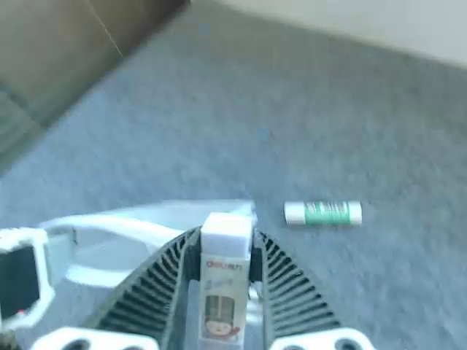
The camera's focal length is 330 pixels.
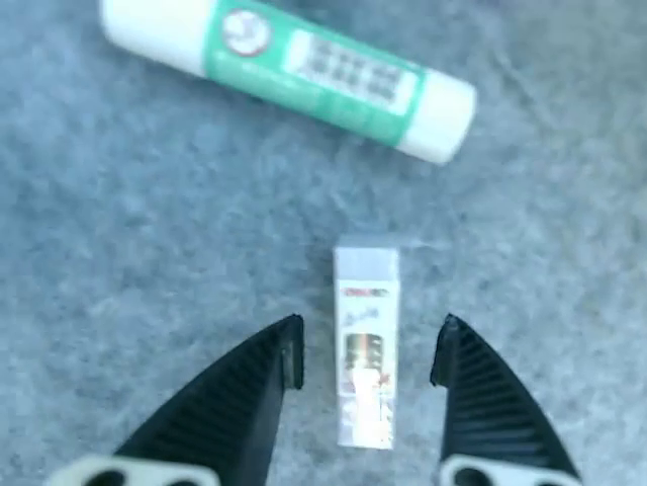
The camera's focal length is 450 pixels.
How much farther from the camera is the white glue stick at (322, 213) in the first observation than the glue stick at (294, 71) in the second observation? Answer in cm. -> 25.7
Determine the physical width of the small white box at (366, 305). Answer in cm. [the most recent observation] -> 1.6
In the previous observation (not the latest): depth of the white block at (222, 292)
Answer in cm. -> 12.0
